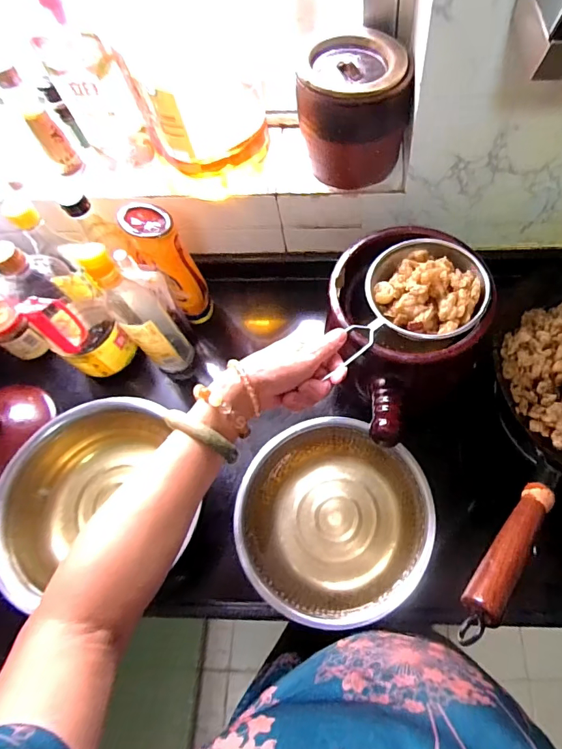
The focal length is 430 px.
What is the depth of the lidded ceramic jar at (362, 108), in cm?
59.4
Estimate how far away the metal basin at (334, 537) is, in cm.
54.9
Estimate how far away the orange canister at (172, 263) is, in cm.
63.2
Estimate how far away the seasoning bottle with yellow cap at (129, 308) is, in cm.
58.2
